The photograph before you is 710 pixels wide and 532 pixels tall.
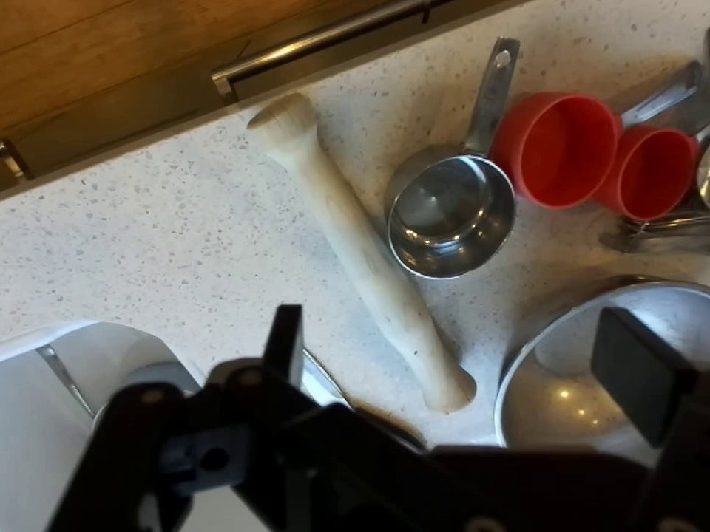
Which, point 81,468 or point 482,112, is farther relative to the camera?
point 482,112

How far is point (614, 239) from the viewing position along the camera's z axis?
426mm

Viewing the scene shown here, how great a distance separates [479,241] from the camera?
0.38m

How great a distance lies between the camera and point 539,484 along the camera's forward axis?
89mm

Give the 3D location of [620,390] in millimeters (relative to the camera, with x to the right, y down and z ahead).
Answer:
(71, 33, 147)

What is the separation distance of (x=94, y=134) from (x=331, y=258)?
1.03 metres

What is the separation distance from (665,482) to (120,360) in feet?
2.36

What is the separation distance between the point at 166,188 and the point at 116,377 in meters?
0.44

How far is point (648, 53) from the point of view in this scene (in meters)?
0.36

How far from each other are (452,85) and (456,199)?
3.17 inches

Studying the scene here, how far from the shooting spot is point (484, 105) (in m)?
0.33

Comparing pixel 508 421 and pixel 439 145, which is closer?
pixel 439 145

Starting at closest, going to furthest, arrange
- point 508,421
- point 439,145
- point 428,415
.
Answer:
point 439,145 → point 508,421 → point 428,415

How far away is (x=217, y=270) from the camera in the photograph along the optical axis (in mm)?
409

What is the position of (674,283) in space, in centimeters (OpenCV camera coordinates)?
(21.5, 1.2, 37.0)

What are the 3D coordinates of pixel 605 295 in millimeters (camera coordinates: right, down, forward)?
(165, 19, 362)

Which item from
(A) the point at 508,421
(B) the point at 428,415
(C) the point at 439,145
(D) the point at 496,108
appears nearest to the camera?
(D) the point at 496,108

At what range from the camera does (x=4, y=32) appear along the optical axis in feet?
3.65

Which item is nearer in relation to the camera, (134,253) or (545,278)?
(134,253)

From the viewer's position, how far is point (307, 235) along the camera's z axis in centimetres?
40.2

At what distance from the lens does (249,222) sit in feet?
1.29

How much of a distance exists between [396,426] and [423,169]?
0.867ft

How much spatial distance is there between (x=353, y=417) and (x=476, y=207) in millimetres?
317
